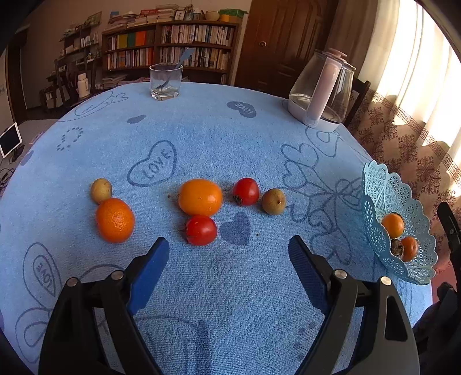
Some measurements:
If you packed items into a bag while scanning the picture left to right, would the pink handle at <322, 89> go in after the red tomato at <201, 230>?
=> yes
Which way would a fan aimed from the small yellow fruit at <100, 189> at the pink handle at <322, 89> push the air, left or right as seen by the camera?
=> right
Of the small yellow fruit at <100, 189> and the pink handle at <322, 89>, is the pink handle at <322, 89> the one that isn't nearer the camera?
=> yes
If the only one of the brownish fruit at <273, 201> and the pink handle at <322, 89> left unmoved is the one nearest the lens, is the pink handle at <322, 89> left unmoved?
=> no
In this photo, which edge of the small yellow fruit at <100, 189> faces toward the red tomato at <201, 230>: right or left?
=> right
